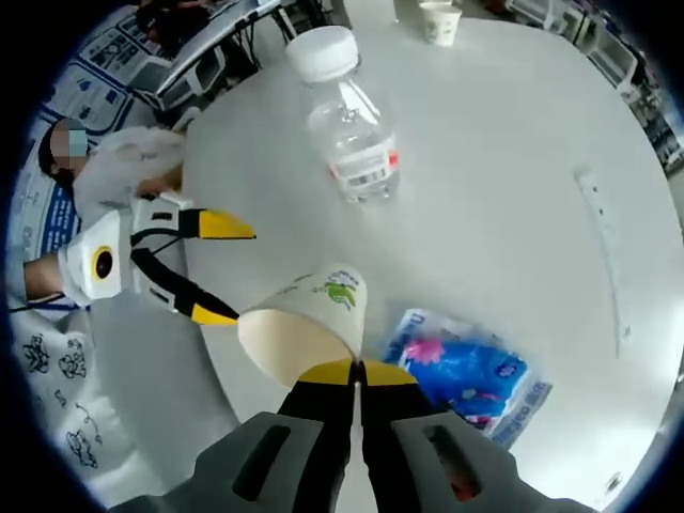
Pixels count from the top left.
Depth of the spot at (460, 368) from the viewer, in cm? 16.9 cm
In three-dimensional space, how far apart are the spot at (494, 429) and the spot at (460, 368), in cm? 11.6 cm
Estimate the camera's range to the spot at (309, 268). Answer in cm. 23.7 cm
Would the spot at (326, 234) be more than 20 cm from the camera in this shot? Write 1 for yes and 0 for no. 1
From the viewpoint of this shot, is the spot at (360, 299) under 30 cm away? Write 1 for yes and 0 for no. 1
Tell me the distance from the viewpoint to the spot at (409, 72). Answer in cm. 24.3 cm
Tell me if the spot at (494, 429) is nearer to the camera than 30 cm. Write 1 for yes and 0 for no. 1
